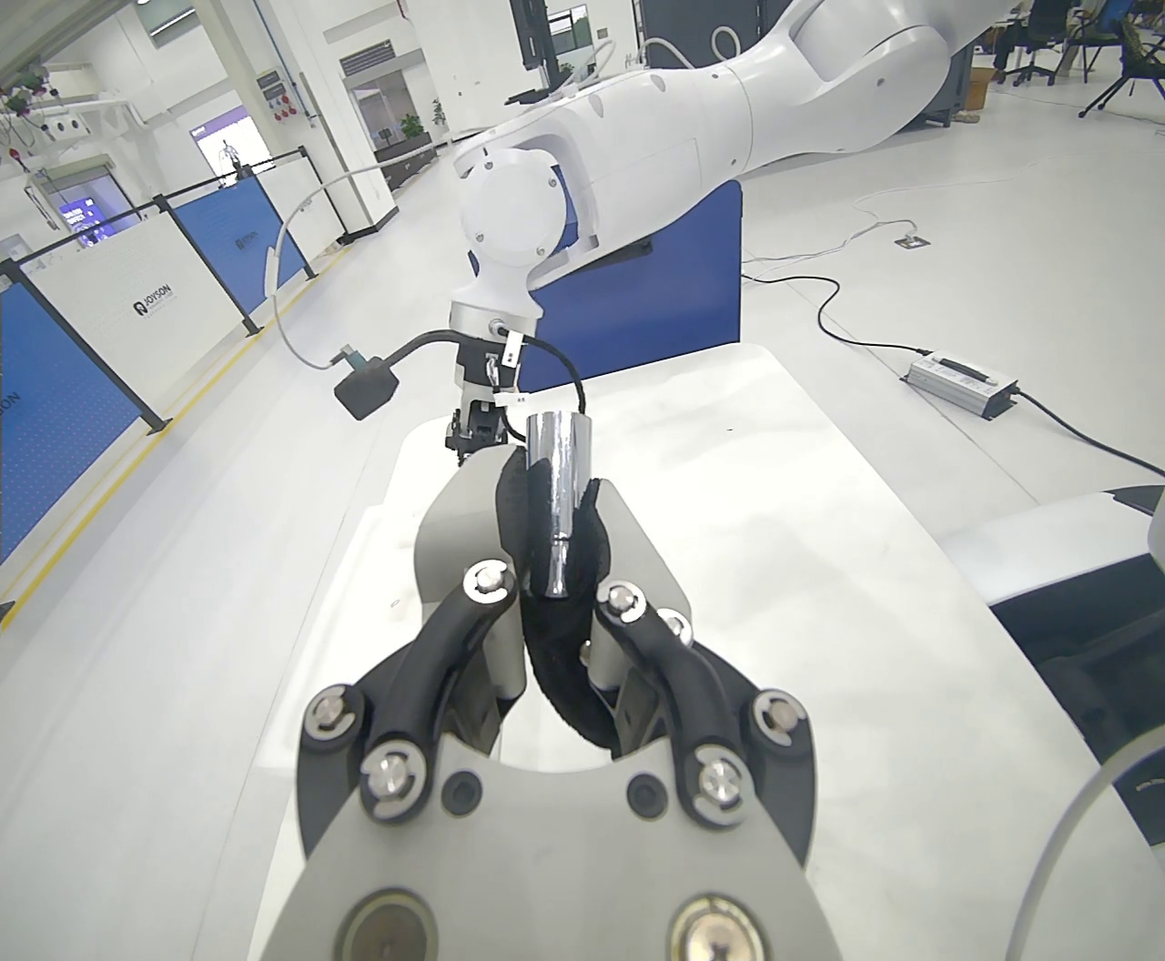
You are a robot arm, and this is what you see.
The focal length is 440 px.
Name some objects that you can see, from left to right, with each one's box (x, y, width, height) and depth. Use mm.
- white partition panel: [34, 216, 208, 190], 2814 mm
- blue partition panel: [175, 177, 130, 135], 3742 mm
- white partition panel: [257, 158, 88, 102], 4554 mm
- blue partition panel: [520, 180, 223, 211], 688 mm
- silver power adapter: [903, 351, 115, 69], 1163 mm
- cardboard box: [965, 66, 31, 45], 3242 mm

